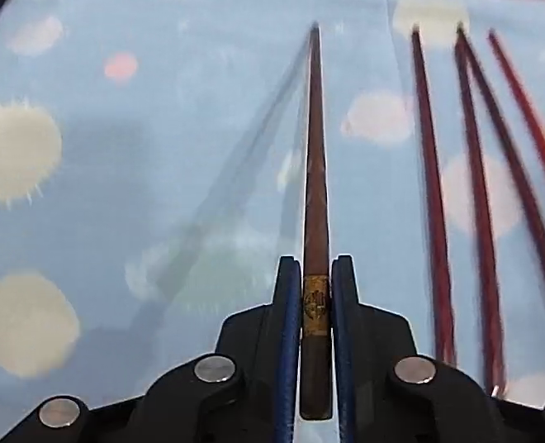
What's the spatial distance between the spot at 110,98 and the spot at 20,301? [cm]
Approx. 11.7 cm.

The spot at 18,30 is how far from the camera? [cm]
Approx. 28.0 cm.

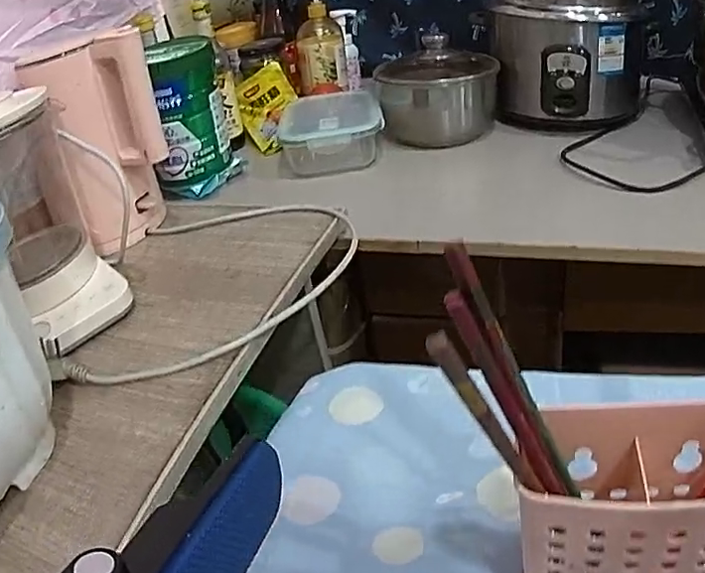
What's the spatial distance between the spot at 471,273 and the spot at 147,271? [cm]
Approx. 48.3 cm.

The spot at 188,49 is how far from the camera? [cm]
Approx. 76.7 cm.

